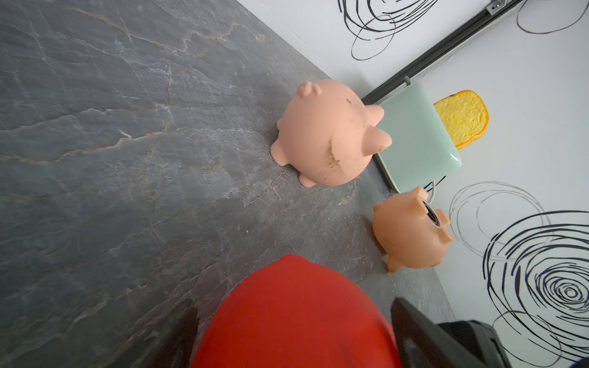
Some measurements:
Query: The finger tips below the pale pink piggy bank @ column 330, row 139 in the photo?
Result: Yes
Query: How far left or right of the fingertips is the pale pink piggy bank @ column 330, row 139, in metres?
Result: 0.037 right
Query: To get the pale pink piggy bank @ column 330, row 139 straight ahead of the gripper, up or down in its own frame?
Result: up
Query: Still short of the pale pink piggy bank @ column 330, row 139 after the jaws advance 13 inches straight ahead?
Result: No
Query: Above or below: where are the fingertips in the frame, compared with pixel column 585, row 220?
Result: Below
